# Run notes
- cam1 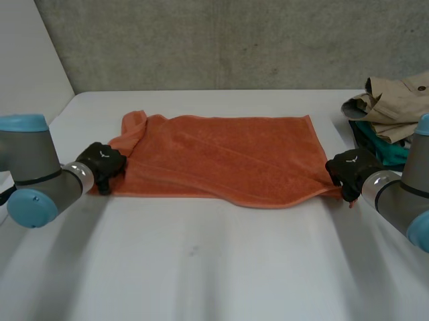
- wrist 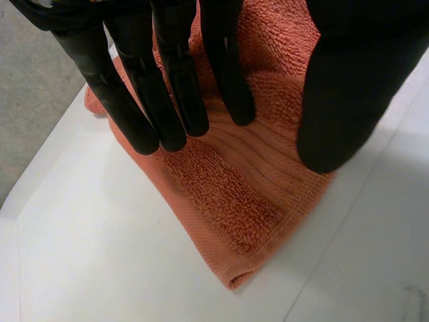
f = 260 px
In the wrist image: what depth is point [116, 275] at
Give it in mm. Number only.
169
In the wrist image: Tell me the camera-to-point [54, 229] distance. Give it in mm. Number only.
265
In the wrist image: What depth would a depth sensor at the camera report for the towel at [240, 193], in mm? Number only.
128
